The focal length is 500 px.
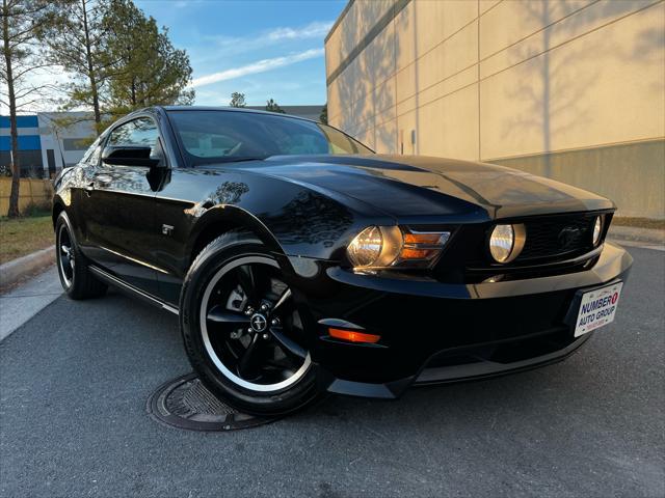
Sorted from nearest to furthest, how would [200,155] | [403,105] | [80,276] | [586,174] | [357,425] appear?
[357,425] < [200,155] < [80,276] < [586,174] < [403,105]

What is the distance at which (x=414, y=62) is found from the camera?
19.0m

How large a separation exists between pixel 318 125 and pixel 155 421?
2.48 meters

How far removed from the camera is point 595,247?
221 centimetres

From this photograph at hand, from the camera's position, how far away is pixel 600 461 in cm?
180

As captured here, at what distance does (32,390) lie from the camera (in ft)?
8.34

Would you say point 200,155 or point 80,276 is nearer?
point 200,155

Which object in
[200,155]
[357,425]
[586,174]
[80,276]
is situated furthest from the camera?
[586,174]

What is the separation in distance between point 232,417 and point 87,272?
8.37 feet

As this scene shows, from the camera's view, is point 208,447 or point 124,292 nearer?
point 208,447

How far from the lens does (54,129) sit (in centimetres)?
1822

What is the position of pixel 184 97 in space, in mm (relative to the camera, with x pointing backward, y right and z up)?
(-25469, -7511, 7721)

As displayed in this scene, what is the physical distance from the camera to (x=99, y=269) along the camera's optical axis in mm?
3750

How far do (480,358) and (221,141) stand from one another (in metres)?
1.96

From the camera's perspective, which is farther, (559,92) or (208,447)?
(559,92)

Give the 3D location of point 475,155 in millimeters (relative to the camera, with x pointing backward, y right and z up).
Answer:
(-14977, 4262, 2805)

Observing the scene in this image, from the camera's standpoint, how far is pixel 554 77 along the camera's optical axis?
1123 cm

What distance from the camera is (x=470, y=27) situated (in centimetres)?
1458

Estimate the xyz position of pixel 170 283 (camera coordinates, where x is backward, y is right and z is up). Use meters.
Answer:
(-2.67, -0.86, -0.18)

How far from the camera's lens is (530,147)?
488 inches

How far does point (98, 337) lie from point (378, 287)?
2.41m

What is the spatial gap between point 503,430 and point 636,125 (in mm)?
9322

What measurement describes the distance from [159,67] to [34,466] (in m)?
23.6
